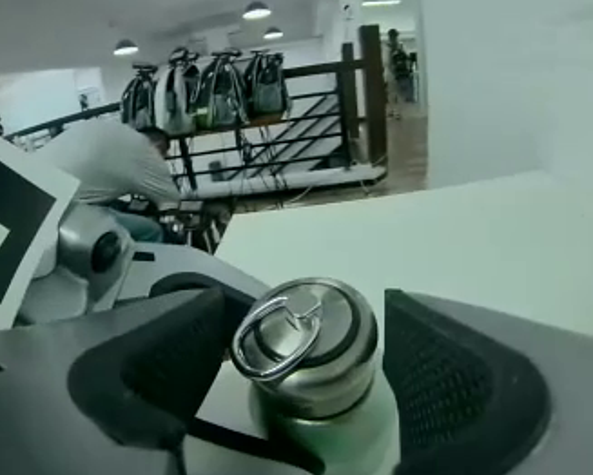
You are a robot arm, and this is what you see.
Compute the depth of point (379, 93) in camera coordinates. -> 1.875 m
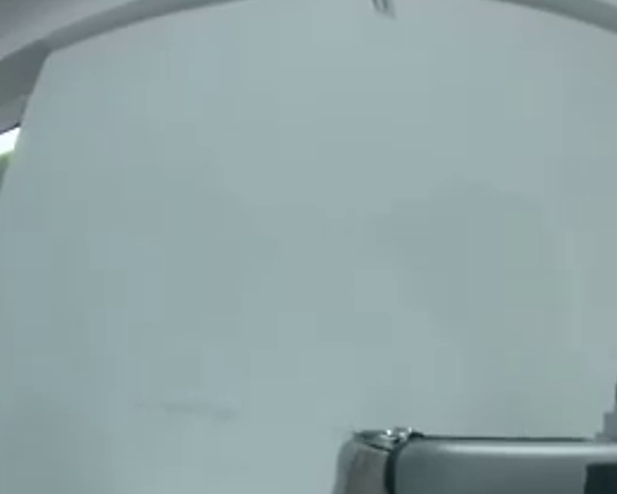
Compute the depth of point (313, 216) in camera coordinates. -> 0.686 m
